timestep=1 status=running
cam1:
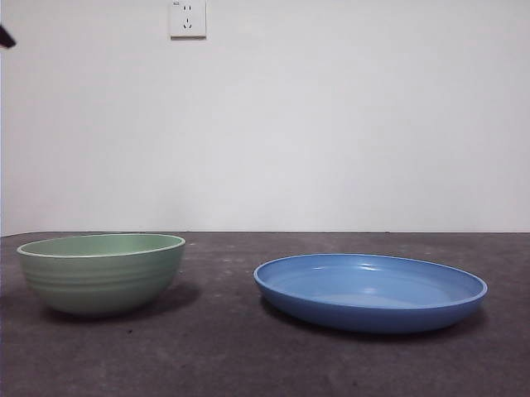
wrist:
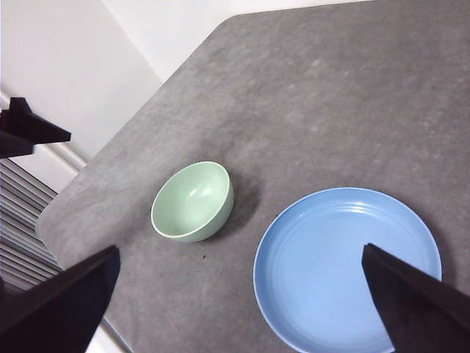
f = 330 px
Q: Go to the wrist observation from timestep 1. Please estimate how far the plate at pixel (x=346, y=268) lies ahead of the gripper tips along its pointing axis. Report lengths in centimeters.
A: 20.7
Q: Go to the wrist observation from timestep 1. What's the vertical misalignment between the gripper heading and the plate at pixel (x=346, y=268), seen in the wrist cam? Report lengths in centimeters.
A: down 16.2
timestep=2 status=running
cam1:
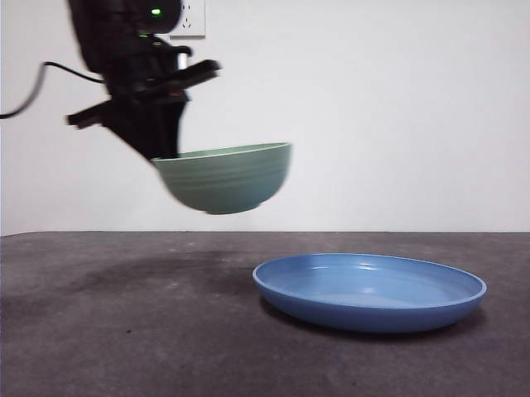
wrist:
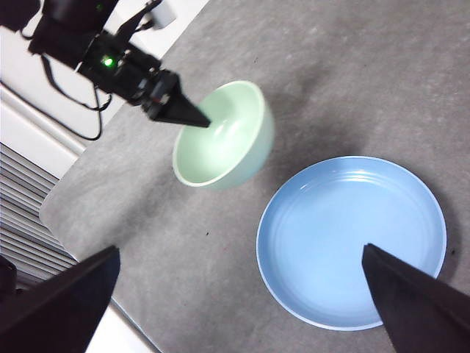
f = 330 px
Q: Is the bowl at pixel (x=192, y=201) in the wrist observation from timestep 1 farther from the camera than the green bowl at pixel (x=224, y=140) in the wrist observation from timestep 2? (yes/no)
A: yes
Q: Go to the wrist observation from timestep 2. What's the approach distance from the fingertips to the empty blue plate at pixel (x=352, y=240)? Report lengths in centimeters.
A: 21.3
